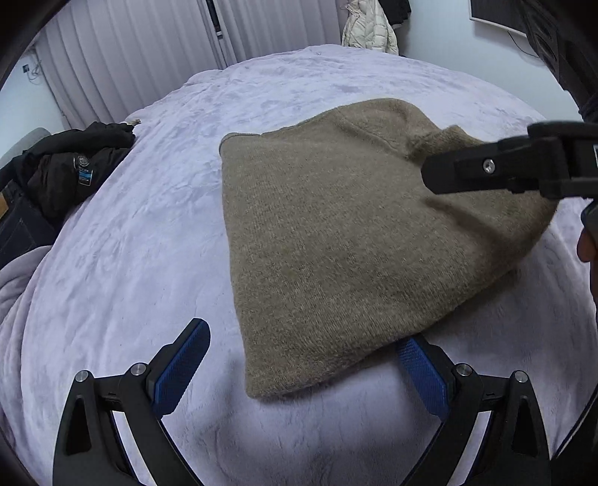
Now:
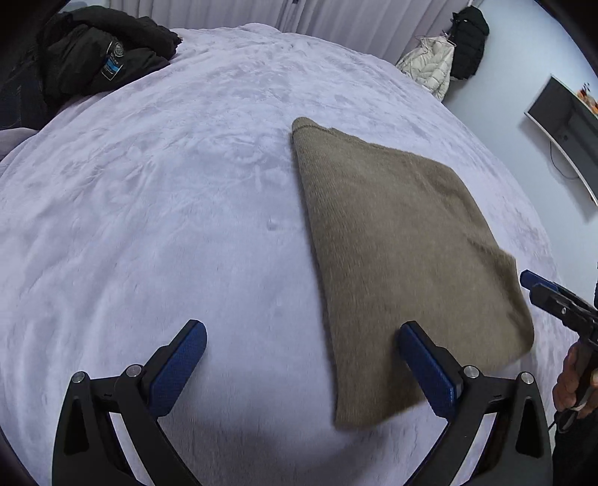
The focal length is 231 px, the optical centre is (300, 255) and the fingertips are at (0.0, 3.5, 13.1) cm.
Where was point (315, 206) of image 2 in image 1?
[228, 210]
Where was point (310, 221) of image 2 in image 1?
[226, 224]
